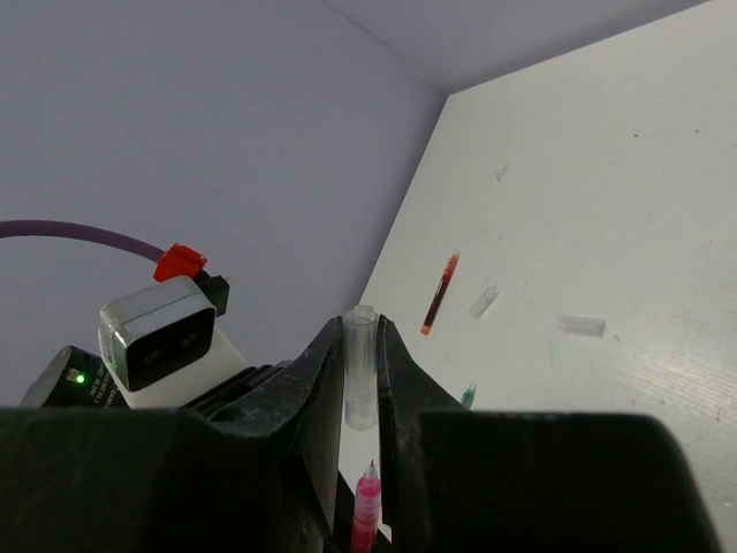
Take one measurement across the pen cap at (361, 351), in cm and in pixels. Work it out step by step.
Real size ~ 4.2 cm
Endpoints: (361, 305), (361, 429)
Size in the image = 429 - 305 = 124 px
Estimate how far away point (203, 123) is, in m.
0.691
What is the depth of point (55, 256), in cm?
63.3
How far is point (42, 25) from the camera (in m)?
0.593
